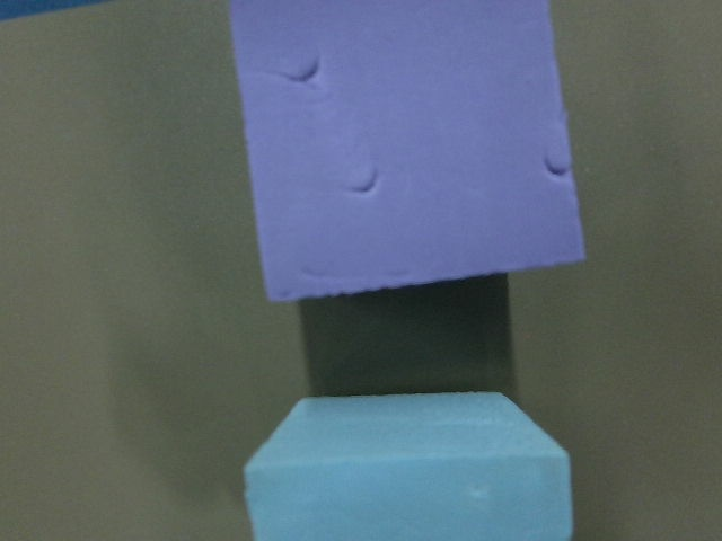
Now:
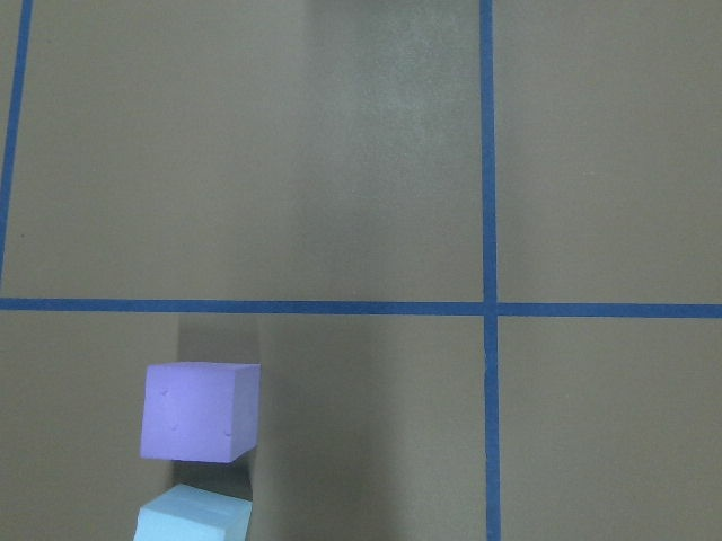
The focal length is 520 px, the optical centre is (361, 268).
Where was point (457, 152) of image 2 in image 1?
out of view
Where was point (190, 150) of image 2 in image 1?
out of view
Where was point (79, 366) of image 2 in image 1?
[12, 161]
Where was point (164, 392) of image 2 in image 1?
[306, 77]
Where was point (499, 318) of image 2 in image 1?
out of view
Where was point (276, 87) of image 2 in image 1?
out of view
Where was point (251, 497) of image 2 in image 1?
[513, 388]
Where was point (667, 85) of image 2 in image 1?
out of view
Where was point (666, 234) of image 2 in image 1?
out of view
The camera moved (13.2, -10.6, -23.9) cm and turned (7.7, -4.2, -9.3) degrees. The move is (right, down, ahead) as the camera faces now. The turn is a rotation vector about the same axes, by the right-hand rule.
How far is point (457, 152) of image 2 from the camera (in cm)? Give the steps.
Match in image 1: out of view, so can't triangulate
Depth ≈ 40.6 cm
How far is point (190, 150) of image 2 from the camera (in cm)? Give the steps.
Match in image 1: out of view, so can't triangulate
Depth ≈ 42.8 cm
